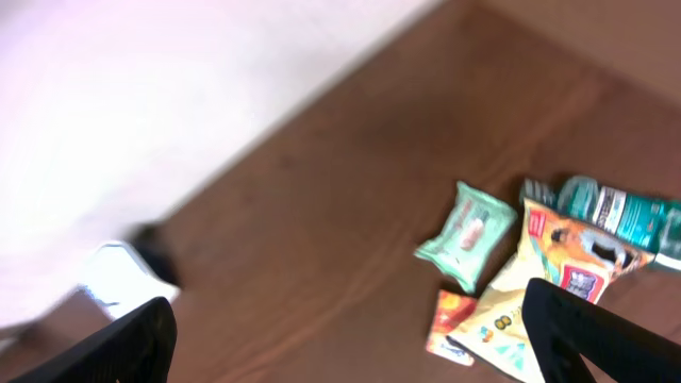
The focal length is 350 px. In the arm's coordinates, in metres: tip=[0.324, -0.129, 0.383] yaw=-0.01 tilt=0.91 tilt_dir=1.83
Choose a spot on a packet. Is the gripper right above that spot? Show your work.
Packet: at (481, 218)
Spot straight below the gripper: (437, 344)
Offset right in the image ≈ 0.073 m
Offset up in the image ≈ 0.150 m
Image right, in the arm's axes = (cos(yaw), sin(yaw)) = (cos(-0.01), sin(-0.01)) = (1.000, -0.010)
Image up, in the arm's axes = (-sin(yaw), cos(yaw)) = (0.010, 1.000)
Move = offset right × image right + offset up × image up = 0.073 × (1.000, -0.010) + 0.150 × (0.010, 1.000) = (0.074, 0.149) m
Goal = tip + move = (0.324, -0.129) + (0.074, 0.149) = (0.398, 0.020) m
Length of the move = √(0.074² + 0.149²) = 0.166 m
Lined up (within 0.02 m)? 0.166 ≥ 0.02, so no
